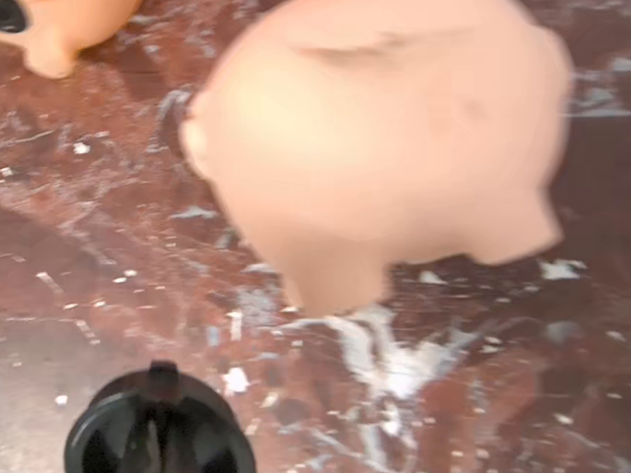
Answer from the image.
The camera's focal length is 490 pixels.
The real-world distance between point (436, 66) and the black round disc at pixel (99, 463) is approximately 12cm.
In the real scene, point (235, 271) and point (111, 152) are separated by 8cm, point to point.
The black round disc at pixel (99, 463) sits 9cm from the camera.
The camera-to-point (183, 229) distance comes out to 23cm.
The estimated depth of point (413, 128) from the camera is 15cm.
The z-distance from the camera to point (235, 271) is 24cm.
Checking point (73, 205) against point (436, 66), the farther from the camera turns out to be point (73, 205).
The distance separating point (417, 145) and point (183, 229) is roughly 12cm.
